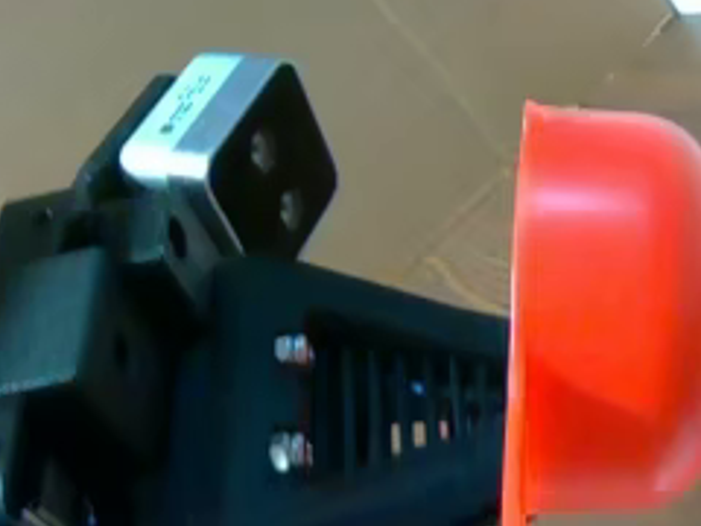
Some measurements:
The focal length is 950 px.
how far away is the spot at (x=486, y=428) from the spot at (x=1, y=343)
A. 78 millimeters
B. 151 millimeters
A.
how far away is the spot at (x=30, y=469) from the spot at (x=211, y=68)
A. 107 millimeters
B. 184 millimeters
A.
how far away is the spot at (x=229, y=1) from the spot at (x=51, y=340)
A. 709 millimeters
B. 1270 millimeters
A.
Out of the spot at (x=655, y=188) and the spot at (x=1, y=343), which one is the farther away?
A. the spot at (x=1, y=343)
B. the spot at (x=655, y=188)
A.
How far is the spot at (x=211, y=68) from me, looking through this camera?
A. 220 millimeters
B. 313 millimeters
A.
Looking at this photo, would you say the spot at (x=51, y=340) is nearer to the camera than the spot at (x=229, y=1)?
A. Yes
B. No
A.
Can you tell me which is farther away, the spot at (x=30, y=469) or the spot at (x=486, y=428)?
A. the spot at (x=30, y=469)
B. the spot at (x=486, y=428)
B.
